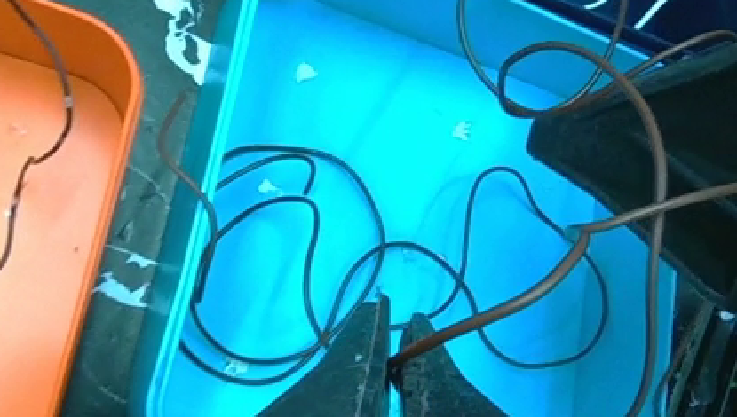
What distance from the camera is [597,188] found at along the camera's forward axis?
0.215m

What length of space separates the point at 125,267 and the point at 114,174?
0.062 meters

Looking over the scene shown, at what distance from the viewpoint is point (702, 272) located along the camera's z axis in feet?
0.616

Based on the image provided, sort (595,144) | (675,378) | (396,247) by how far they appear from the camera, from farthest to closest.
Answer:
(675,378) → (396,247) → (595,144)

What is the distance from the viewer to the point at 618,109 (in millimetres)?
201

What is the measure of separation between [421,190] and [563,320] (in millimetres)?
86

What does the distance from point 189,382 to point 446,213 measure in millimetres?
124

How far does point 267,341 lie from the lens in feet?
0.925

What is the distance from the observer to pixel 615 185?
0.210 meters

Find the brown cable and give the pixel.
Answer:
[659, 155]

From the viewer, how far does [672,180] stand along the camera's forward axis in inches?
7.58

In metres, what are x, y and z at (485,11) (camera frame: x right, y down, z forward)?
(0.046, -0.076, 0.296)

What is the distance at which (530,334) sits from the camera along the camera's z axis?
0.325 metres

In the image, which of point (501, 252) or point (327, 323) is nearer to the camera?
point (327, 323)

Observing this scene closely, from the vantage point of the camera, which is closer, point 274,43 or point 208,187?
point 208,187

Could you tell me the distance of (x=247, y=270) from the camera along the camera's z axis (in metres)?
0.284

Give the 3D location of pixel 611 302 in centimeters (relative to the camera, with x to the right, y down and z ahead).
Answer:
(10.5, 4.0, 32.4)

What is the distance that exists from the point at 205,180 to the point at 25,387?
0.300ft
